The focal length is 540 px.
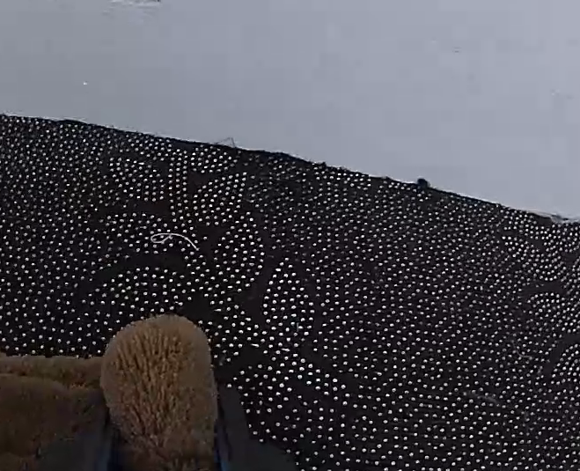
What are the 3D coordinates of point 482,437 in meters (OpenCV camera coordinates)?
(0.084, 0.082, 0.207)

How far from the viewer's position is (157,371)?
0.10m

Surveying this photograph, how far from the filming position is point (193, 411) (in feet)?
0.32

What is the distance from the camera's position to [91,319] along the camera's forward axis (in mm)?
194

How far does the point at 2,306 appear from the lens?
18.7 cm

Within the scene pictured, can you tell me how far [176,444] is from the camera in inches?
3.65

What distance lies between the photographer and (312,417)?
0.640ft

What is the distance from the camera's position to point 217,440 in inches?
3.74

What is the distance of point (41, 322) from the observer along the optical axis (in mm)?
188

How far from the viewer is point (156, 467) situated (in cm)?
9.0
